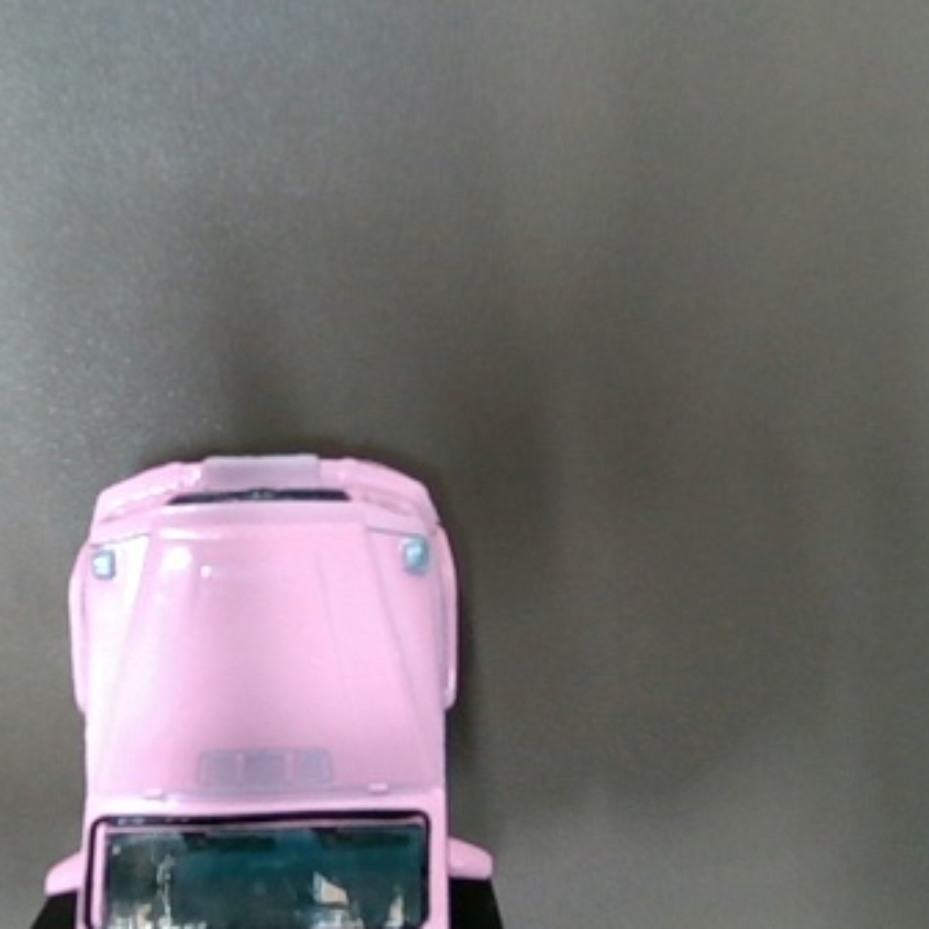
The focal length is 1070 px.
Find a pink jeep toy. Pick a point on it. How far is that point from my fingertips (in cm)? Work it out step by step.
Where the fingertips would meet: pixel (274, 917), depth ≈ 16.4 cm
Pink jeep toy: pixel (262, 600), depth ≈ 12.2 cm
Ahead = object depth − fingertip depth = 12.2 − 16.4 = -4.2 cm
Right of the fingertips ≈ 0.1 cm
Down from the fingertips ≈ -5.2 cm
Distance = √(ahead² + right² + down²) = √((-4.2)² + 0.1² + (-5.2)²) = 6.7 cm
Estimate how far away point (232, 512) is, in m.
0.12
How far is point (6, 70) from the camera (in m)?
0.15
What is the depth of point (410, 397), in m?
0.16
